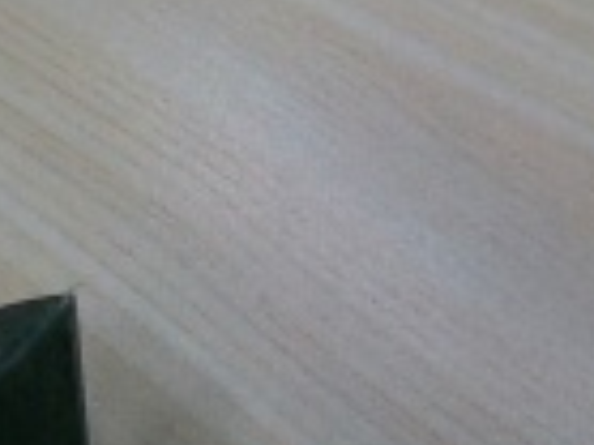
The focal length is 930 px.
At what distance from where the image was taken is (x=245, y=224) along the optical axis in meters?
0.117

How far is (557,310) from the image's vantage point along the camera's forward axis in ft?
0.352

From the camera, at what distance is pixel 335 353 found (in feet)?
0.353

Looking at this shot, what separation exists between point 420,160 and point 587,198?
2.2 cm

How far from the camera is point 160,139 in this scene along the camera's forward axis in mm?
125

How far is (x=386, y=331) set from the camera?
108 millimetres

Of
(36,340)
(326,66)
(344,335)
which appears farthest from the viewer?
(326,66)

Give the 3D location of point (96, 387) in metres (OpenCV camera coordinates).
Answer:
(-0.023, 0.019, 0.108)

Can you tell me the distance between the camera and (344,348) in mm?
108

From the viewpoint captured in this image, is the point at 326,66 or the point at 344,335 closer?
the point at 344,335

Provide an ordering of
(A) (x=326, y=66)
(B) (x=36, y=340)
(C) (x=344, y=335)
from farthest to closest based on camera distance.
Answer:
(A) (x=326, y=66) > (C) (x=344, y=335) > (B) (x=36, y=340)

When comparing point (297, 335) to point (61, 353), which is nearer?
point (61, 353)

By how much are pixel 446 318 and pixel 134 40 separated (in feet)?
0.198

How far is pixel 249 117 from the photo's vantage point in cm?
12.6

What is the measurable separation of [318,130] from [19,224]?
3.9 centimetres

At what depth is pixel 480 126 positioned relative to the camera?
12.2 cm

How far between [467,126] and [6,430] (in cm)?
7.2

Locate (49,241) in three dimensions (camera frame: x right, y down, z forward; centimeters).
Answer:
(-3.0, 0.3, 11.9)

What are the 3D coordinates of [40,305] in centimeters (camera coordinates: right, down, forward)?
(-2.2, 0.7, 8.3)

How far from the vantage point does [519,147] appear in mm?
120

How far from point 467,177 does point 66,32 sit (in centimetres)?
6.1

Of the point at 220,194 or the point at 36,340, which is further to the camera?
the point at 220,194
